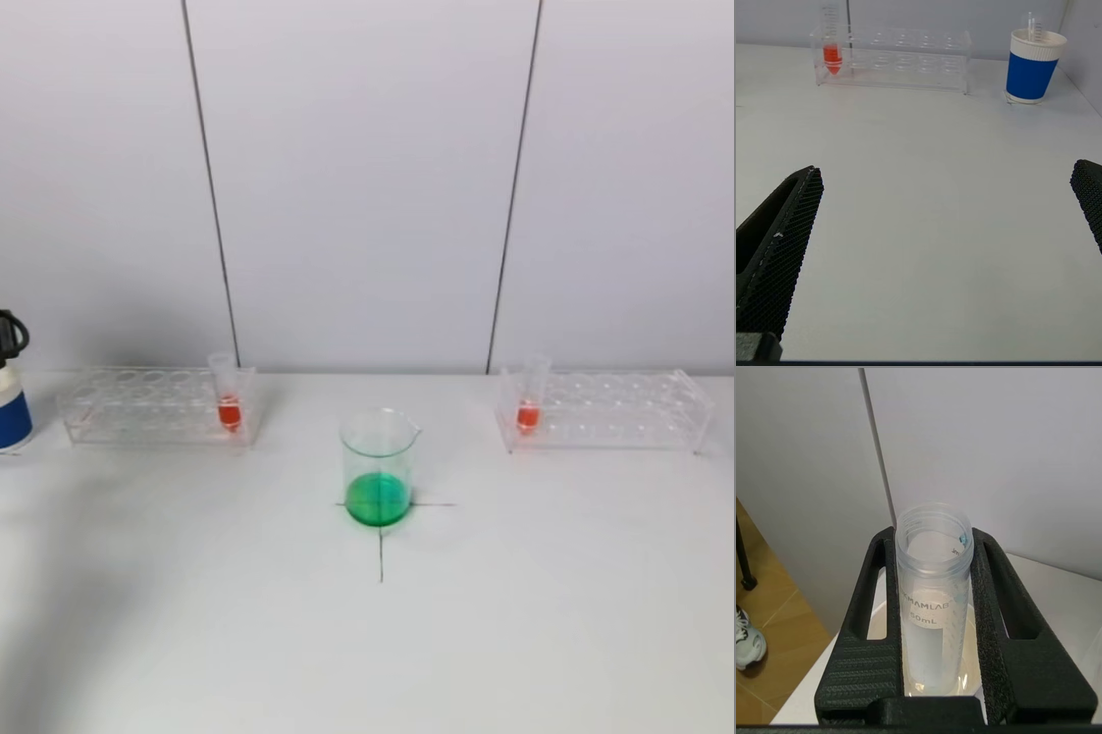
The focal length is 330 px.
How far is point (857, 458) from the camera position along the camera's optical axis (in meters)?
0.386

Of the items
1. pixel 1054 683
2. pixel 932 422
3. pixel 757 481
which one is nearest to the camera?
pixel 1054 683

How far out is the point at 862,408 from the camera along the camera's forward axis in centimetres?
32.4

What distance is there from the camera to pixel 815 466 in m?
0.447

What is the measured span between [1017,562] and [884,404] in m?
0.210

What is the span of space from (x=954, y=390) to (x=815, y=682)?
27.7 cm

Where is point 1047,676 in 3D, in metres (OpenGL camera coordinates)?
(0.027, -0.026, -0.070)

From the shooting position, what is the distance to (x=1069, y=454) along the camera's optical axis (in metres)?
0.254

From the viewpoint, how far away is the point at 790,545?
2.429 ft

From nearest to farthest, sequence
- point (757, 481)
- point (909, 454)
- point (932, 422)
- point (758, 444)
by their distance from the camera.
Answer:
point (932, 422) < point (909, 454) < point (758, 444) < point (757, 481)

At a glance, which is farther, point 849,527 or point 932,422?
point 849,527

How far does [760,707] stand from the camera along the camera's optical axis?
1037 millimetres

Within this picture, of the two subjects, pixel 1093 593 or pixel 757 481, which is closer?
pixel 1093 593

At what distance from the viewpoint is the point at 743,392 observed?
16.02 inches

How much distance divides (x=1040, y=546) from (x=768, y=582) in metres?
1.287

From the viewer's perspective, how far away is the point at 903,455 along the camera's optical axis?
34.5 centimetres

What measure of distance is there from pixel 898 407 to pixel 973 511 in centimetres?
12.8

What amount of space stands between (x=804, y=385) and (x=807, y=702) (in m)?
0.316

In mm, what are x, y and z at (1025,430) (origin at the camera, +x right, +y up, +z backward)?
(83, 94, -258)

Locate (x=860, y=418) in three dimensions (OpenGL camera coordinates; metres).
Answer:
(-0.060, 0.137, -0.334)

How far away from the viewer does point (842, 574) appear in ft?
2.243

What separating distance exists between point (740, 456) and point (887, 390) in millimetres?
378
